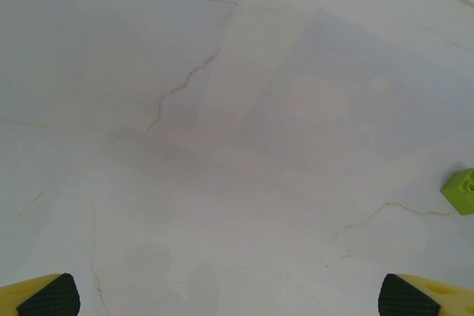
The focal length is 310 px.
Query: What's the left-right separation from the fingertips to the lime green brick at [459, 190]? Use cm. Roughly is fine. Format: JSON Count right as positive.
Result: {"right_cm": 22}
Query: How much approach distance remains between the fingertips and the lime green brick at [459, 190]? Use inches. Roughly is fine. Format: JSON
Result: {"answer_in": 7}
